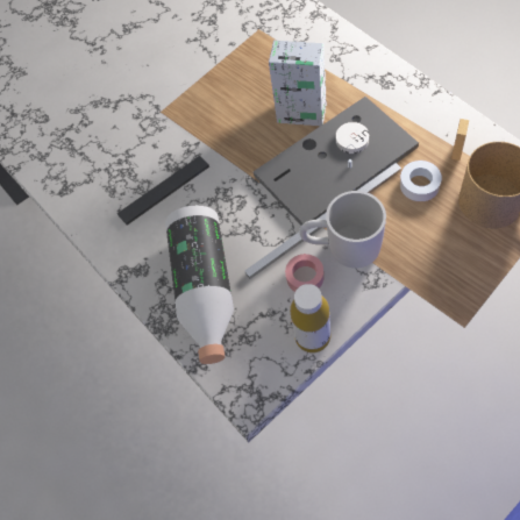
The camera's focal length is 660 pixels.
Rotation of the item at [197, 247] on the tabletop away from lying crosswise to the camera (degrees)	80°
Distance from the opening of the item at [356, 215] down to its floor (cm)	7.4 cm
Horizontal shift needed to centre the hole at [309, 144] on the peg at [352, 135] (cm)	6.3 cm
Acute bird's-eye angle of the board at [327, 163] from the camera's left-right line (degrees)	37°
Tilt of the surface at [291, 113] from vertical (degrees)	0°
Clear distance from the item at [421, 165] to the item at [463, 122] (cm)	3.6 cm
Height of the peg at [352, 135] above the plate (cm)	1.2 cm
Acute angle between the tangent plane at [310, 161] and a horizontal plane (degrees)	0°
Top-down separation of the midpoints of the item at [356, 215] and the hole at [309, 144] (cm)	17.4 cm
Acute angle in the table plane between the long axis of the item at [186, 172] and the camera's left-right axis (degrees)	39°
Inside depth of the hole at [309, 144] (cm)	1.0 cm
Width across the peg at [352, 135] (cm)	4.7 cm
